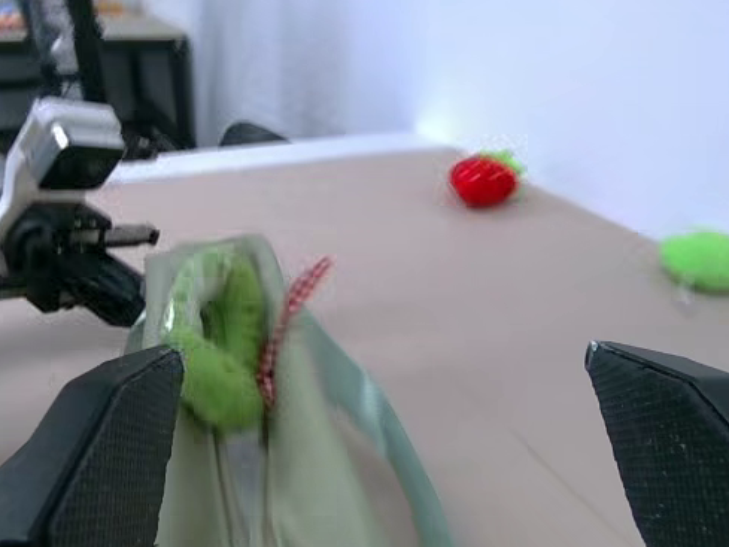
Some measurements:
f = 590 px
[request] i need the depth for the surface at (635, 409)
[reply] ~0.090 m
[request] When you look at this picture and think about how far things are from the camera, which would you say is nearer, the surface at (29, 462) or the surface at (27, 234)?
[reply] the surface at (29, 462)
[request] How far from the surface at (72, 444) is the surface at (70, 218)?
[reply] ~0.332 m
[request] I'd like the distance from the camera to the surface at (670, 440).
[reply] ~0.081 m
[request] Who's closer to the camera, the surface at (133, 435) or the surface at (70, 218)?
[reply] the surface at (133, 435)
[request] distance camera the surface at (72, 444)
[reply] ~0.063 m
